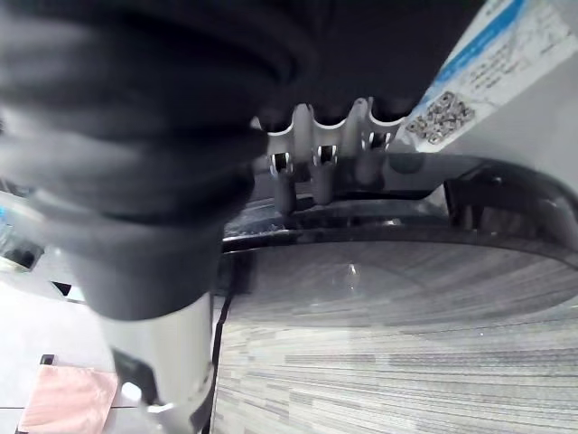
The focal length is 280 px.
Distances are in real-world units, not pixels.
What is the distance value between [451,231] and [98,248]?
18.8 centimetres

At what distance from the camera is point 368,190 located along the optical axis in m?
0.181

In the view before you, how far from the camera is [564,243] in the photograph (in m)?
0.186

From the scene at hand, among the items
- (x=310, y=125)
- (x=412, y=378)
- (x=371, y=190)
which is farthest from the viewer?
(x=412, y=378)

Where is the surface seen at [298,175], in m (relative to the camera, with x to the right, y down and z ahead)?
(0.012, -0.029, 0.152)

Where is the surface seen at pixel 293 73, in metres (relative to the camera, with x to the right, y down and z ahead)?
(0.004, -0.036, 0.065)

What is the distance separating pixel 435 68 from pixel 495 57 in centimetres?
14.3

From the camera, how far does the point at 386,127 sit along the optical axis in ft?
0.390

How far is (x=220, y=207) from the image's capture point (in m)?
0.070

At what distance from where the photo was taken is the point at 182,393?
0.314ft

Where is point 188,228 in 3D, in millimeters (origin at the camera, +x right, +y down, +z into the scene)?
(-20, -1, 67)

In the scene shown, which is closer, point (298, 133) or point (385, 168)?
point (298, 133)

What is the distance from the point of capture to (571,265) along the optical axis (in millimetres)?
198

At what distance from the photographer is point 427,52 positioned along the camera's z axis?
2.60 inches

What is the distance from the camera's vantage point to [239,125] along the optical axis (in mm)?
65

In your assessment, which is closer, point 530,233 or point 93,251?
point 93,251

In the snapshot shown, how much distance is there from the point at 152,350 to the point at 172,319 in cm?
1.2

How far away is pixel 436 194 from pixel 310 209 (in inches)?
3.16

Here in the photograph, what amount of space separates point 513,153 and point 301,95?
208 millimetres

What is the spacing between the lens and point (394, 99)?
83mm

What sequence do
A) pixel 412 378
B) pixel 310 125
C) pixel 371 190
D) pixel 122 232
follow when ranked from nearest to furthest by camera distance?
pixel 122 232, pixel 310 125, pixel 371 190, pixel 412 378

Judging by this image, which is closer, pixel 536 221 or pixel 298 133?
pixel 298 133

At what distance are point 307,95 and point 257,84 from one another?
0.70 inches
